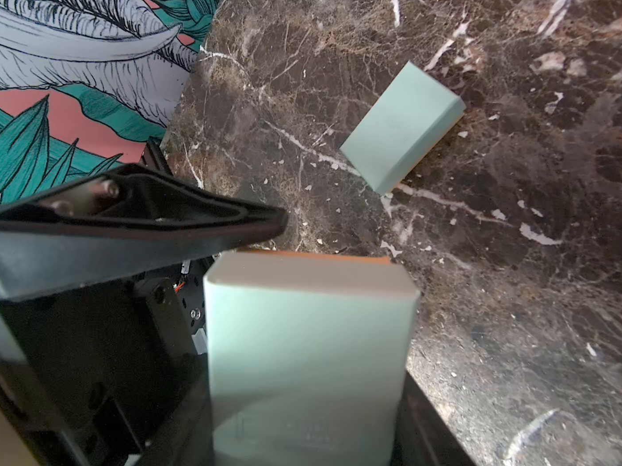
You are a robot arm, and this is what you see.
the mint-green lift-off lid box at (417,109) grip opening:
0.05 meters.
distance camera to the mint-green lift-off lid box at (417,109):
0.21 meters.
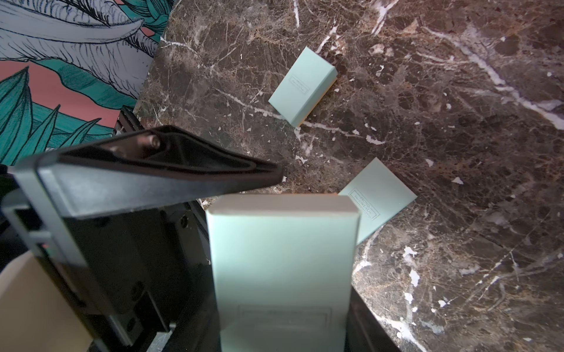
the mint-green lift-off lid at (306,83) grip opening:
0.06 meters.
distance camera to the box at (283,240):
0.07 meters.
